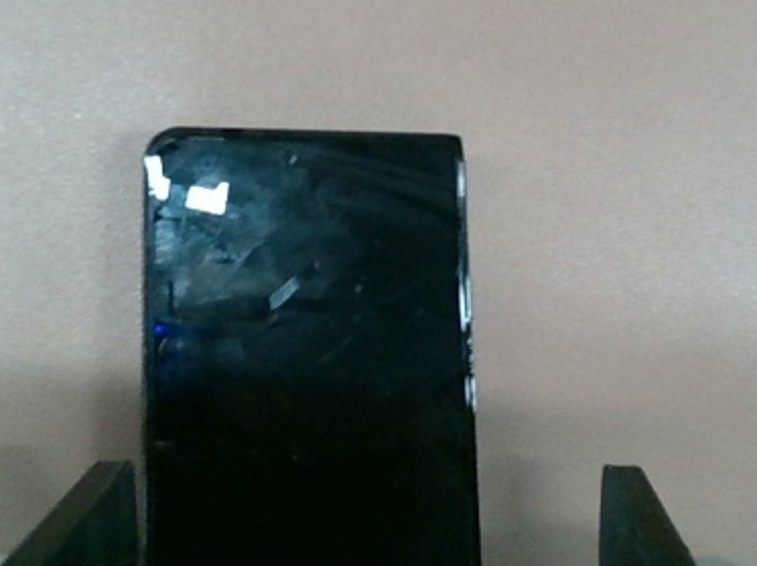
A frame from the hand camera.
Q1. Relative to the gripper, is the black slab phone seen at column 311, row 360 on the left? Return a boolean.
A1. True

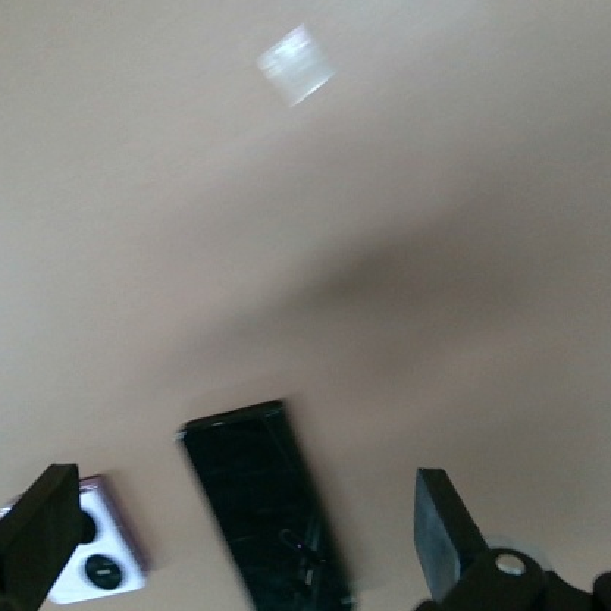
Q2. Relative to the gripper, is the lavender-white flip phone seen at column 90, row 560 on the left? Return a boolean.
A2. True

